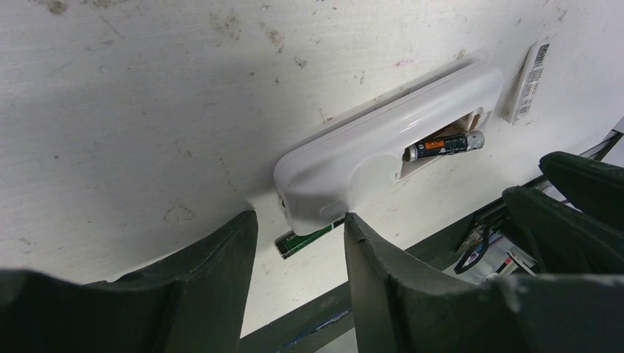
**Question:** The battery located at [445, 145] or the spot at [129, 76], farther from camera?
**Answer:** The battery located at [445, 145]

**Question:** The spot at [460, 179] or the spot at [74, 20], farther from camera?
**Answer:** The spot at [460, 179]

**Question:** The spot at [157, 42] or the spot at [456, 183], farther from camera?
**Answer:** The spot at [456, 183]

